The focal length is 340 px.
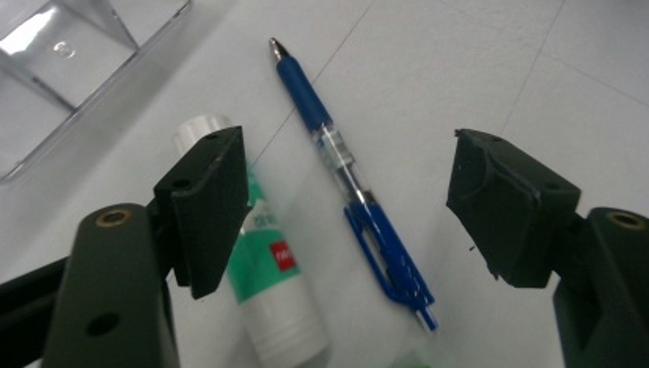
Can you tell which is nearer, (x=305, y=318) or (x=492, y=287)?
(x=305, y=318)

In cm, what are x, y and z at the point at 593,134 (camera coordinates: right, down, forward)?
(13.4, -2.5, 16.8)

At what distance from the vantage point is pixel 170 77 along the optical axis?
0.539 feet

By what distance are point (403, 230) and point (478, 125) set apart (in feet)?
0.219

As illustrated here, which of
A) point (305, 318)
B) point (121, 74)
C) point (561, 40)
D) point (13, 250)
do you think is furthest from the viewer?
point (561, 40)

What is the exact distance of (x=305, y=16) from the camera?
7.10 inches

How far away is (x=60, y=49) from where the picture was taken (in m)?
0.163

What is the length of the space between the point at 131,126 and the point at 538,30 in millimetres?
218

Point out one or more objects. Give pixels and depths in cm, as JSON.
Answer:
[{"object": "blue pen", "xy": [348, 173], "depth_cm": 14.4}, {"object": "green label", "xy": [267, 261], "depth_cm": 11.7}]

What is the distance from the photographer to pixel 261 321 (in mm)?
113

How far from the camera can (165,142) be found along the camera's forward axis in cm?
15.4

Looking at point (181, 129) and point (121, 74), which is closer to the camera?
point (181, 129)

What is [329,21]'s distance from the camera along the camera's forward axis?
180 millimetres

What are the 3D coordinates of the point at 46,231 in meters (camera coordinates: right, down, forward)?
(-0.114, 0.020, 0.139)

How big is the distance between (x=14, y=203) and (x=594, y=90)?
0.279 meters

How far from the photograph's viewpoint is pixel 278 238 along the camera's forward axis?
0.123 meters

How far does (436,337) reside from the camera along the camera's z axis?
13.4 centimetres

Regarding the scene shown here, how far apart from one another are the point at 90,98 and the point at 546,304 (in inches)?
8.66
